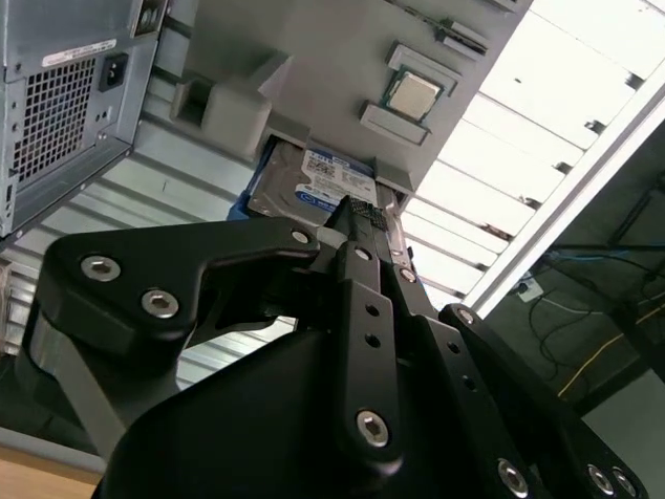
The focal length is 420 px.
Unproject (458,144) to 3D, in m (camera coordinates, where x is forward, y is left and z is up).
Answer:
(0.358, -0.109, 0.091)

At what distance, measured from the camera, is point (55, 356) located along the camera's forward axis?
0.240 ft

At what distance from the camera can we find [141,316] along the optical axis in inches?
2.64

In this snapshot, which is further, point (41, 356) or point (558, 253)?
point (558, 253)

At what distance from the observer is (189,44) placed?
31.9cm

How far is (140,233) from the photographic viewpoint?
84 mm

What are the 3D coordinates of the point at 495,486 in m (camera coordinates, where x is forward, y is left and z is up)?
(0.063, -0.025, -0.036)

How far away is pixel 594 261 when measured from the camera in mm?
1348

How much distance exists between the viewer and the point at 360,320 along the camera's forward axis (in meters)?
0.088

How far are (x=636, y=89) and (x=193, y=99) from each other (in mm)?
352

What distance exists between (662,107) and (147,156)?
438mm

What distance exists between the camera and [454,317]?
116 millimetres

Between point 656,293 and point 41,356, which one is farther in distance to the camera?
point 656,293

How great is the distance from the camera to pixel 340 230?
0.149m

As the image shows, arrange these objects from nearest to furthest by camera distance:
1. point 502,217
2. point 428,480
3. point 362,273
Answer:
point 428,480, point 362,273, point 502,217

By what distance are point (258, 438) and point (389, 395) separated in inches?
0.92

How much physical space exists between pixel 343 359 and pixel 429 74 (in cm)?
29.2

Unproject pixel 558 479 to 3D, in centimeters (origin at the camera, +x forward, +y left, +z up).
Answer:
(8.0, -4.4, -4.5)

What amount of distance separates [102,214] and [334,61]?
0.890ft

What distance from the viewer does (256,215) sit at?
0.735 feet

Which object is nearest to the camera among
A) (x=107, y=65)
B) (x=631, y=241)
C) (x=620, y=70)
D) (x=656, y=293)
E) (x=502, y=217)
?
(x=107, y=65)

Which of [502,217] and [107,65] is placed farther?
[502,217]

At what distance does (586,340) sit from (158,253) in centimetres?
182.4
